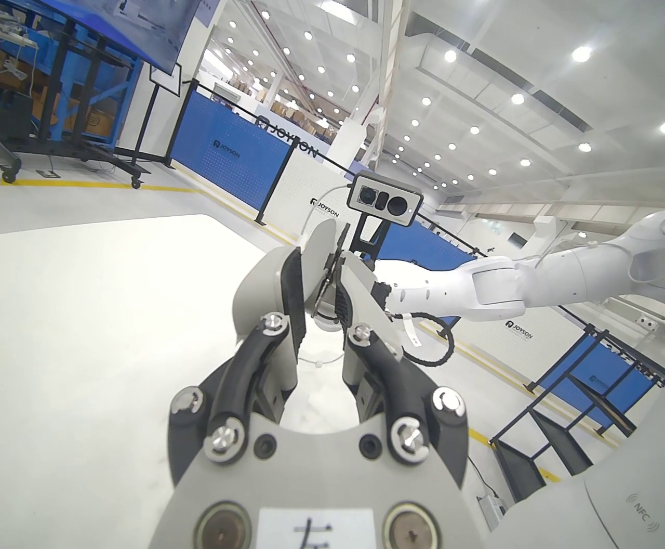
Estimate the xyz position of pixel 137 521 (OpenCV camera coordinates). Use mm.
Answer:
(-142, 188, 170)

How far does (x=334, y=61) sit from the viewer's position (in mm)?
4811

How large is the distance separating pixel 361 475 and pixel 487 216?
6.898m

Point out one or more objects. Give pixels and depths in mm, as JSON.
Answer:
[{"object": "blue panels", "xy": [234, 151], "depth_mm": 3210}, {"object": "white label", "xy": [316, 527], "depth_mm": 48}]

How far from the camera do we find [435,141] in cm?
552.0

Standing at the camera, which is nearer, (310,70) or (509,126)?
(509,126)

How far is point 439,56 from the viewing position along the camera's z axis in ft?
11.781

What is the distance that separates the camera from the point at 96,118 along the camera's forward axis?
2.166 metres

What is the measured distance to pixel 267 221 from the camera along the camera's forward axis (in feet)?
11.390

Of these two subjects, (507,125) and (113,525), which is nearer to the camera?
(113,525)

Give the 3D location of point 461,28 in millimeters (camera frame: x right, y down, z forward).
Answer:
(1722, -3068, 2808)

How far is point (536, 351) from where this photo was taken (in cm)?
325.0

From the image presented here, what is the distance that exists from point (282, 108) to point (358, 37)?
8.696ft

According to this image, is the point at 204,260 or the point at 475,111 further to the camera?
the point at 475,111

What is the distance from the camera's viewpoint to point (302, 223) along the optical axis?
340.4 centimetres

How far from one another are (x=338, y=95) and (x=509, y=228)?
4.990 metres

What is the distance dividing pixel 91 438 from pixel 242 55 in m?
7.665

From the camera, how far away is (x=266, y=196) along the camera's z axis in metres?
3.340
